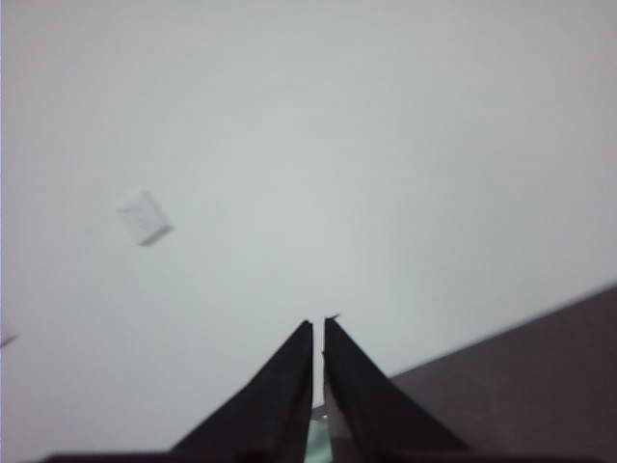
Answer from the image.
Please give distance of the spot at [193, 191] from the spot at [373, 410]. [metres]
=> 0.811
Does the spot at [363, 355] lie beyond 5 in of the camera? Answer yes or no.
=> no
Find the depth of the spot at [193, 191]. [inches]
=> 33.1
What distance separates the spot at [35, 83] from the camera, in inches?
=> 32.2
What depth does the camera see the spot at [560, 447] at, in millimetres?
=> 472
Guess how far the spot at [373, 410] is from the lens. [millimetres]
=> 76
